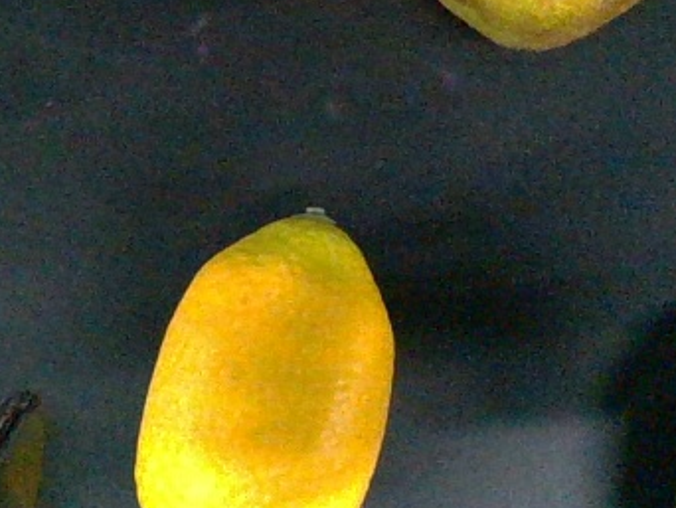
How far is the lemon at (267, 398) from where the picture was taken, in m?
0.156 metres
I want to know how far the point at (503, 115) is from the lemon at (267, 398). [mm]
101 millimetres
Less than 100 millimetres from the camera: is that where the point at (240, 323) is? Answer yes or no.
No
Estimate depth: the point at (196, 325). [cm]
16.5 centimetres
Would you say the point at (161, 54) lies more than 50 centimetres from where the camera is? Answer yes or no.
No
